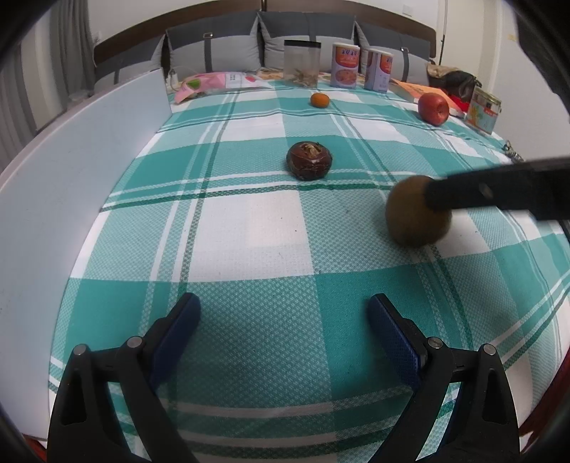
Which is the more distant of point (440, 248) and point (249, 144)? point (249, 144)
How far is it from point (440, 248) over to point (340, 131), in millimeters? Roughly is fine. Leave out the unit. 189
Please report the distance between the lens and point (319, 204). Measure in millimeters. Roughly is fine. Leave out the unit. 163
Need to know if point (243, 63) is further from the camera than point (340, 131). yep
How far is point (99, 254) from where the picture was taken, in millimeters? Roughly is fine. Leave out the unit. 135
